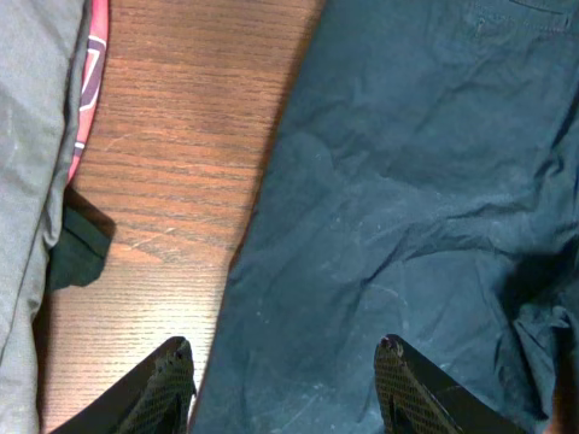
### Quick one: pixel (x=27, y=320) or pixel (x=287, y=227), which is farther out from the camera?
pixel (x=287, y=227)

### Does pixel (x=339, y=322) fall at a range of less than 16cm from the camera?
no

### does pixel (x=519, y=235) sit closer to the lens than pixel (x=106, y=21) does
no

### how far away is pixel (x=264, y=162) from the camera in this shot
approximately 29.0cm

### I'd like the distance from the camera to pixel (x=117, y=264).
approximately 27.4cm

### Between pixel (x=27, y=320) and pixel (x=519, y=235), what's the distance?
approximately 36.5cm

